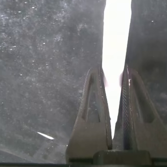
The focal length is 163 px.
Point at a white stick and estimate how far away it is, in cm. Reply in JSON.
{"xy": [117, 27], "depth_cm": 10.7}
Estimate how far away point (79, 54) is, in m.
0.121
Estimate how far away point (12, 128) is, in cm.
17.9
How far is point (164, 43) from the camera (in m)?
0.112
